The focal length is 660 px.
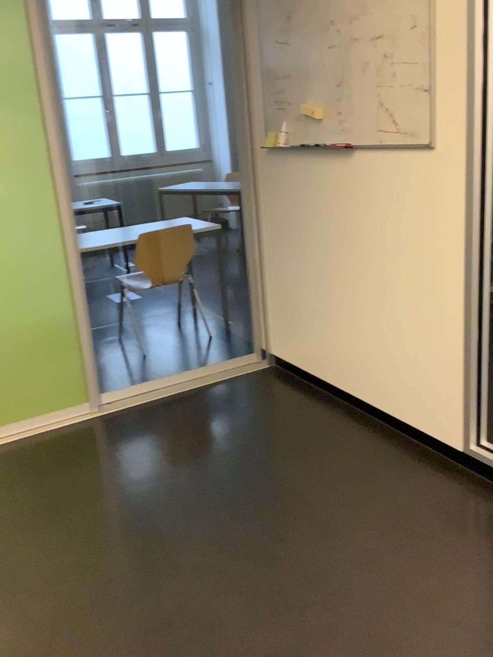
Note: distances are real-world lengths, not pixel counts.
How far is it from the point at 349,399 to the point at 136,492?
1.18 meters

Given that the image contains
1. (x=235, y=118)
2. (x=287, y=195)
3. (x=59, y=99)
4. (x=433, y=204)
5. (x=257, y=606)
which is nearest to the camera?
(x=257, y=606)

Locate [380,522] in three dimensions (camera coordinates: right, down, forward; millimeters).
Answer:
(484, 701, 2427)

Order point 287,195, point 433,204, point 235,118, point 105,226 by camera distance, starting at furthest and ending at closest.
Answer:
point 105,226 > point 235,118 > point 287,195 > point 433,204

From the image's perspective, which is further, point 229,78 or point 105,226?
point 105,226

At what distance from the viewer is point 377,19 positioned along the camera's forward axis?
2.54 meters

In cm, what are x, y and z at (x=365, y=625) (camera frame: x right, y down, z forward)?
(34, 86, 197)

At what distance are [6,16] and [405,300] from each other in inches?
85.8

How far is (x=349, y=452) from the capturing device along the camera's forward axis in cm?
294

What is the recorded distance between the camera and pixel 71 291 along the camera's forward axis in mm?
3353

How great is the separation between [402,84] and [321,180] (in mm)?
705

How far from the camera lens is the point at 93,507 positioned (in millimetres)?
2662

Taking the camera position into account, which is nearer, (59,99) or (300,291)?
(59,99)

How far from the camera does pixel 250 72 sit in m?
3.47

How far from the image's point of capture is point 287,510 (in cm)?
255

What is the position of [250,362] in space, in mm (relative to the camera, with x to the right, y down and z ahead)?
(26, 204, 3995)

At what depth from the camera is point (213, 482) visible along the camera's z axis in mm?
2777

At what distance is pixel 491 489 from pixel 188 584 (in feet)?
3.96

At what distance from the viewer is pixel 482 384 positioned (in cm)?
261

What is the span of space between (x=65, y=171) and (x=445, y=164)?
1.83 meters

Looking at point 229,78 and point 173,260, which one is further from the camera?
point 173,260

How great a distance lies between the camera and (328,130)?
2.97 meters

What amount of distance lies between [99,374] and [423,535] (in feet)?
7.69
